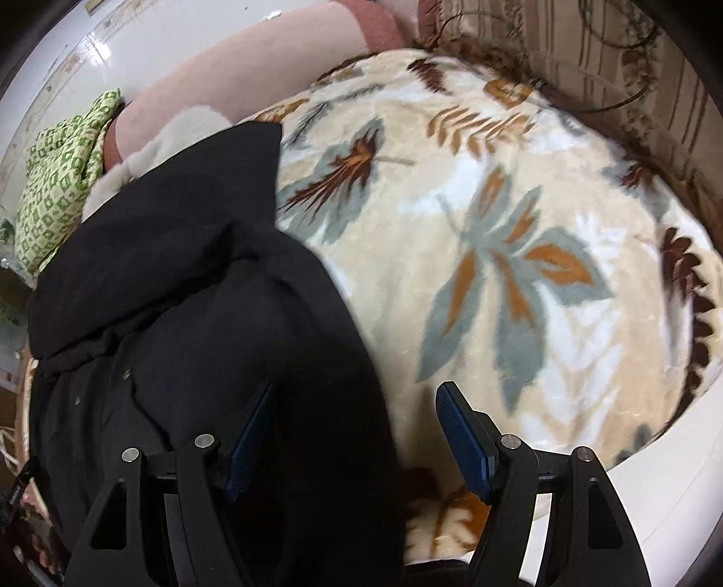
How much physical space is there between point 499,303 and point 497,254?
31 millimetres

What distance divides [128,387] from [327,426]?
168 mm

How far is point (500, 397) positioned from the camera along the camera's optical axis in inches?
4.98

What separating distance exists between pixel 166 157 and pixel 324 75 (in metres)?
0.399

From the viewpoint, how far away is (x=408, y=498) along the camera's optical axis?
0.395 feet

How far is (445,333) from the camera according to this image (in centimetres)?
14.5

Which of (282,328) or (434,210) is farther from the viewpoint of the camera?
(434,210)

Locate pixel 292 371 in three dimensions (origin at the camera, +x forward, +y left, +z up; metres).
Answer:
(0.130, 0.031, -0.029)

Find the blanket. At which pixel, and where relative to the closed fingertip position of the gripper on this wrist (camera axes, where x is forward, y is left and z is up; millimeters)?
[520,271], offset (20, -99, 61)

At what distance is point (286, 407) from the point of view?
121mm

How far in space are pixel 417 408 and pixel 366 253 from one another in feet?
0.349

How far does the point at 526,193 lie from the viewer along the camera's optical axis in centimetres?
17.3

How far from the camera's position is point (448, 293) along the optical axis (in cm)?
15.4

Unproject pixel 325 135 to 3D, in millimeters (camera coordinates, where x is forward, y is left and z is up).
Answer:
(286, 38, 213)

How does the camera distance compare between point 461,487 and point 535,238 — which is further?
point 535,238

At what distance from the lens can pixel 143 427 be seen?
0.128 metres

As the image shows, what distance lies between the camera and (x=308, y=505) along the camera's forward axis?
0.317 ft
